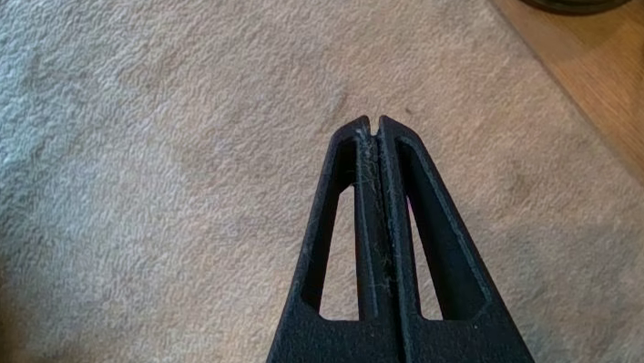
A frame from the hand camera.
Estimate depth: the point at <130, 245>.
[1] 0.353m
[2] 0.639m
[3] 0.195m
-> 2
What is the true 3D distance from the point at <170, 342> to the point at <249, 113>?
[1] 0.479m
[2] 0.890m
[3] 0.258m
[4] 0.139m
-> 3
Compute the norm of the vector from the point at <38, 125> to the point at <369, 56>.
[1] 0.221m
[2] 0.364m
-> 2
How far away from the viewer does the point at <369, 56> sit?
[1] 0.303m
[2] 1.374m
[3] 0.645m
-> 3
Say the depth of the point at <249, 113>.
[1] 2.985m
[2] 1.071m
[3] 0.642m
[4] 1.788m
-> 3
